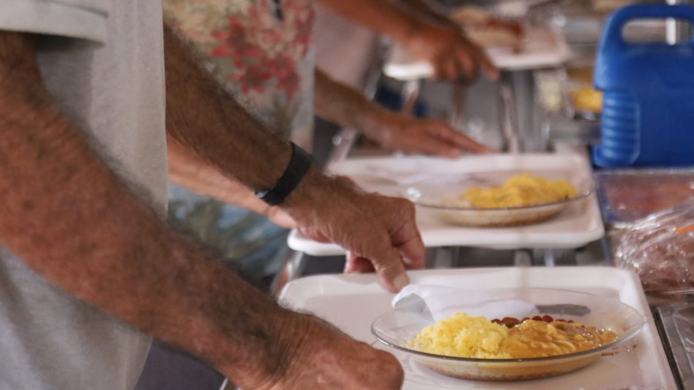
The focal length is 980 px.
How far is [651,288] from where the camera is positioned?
3.87 ft

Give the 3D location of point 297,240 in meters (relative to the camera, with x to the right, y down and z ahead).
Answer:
(-0.07, 0.06, 1.37)

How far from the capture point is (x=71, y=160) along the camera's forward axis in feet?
2.42

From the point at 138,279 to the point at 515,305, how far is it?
1.55ft

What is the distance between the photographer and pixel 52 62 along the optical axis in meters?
0.82

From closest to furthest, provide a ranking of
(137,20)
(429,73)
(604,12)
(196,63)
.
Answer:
(137,20) < (196,63) < (429,73) < (604,12)

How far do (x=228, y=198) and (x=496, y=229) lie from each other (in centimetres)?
41

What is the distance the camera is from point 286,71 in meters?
1.83

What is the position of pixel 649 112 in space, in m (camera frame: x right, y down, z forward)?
(0.53, -0.14, 1.70)

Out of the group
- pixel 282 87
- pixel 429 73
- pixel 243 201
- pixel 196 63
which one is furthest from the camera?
pixel 429 73

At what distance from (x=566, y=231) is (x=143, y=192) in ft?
2.32

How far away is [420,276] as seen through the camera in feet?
4.06

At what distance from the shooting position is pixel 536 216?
1.39m

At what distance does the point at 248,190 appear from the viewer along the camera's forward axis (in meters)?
1.45

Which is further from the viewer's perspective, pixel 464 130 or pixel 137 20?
pixel 464 130

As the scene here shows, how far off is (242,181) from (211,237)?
1.69 ft

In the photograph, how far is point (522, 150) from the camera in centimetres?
197

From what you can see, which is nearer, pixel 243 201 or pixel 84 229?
pixel 84 229

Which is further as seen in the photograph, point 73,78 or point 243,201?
point 243,201

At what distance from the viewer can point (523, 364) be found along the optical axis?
90 cm

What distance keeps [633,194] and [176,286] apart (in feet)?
3.21

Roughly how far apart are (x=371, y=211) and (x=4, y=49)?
2.07 feet

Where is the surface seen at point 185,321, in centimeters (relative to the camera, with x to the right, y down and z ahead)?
(-13, 10, 76)
